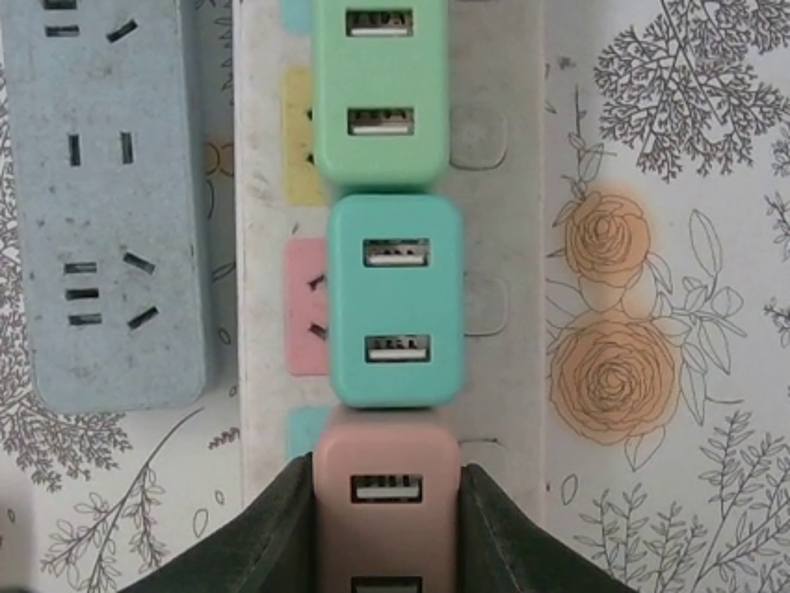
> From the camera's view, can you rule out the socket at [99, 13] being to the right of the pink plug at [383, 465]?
yes
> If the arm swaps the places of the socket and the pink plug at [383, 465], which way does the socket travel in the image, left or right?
right
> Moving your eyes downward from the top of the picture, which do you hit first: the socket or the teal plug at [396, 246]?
the socket
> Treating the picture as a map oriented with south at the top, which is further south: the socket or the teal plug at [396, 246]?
the socket
